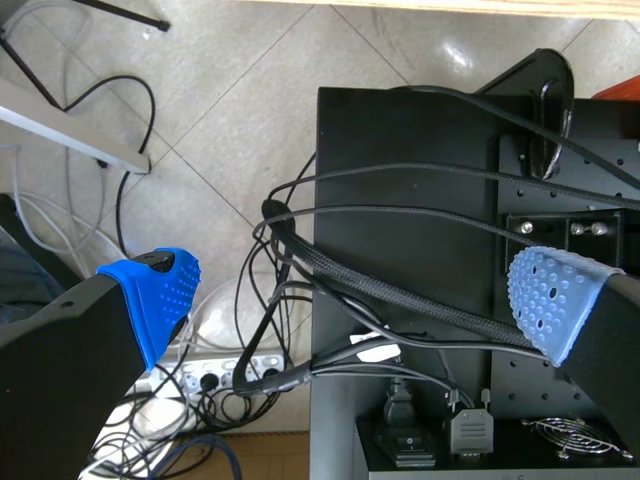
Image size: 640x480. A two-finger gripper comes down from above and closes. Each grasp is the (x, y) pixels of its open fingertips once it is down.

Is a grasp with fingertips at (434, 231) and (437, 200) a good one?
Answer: Yes

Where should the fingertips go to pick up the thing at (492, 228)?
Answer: [[406, 229], [412, 192]]

